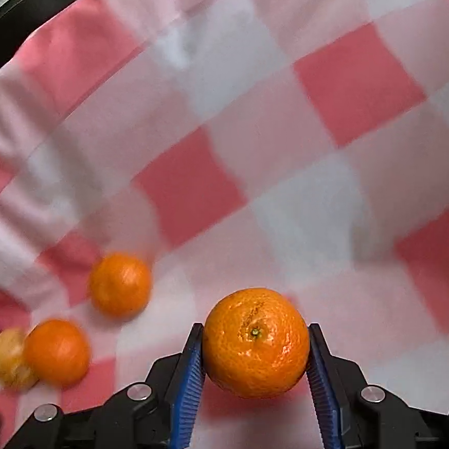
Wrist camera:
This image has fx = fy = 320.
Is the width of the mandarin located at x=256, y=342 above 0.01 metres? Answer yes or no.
yes
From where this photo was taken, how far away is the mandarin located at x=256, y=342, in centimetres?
Somewhere near 9.3 centimetres.
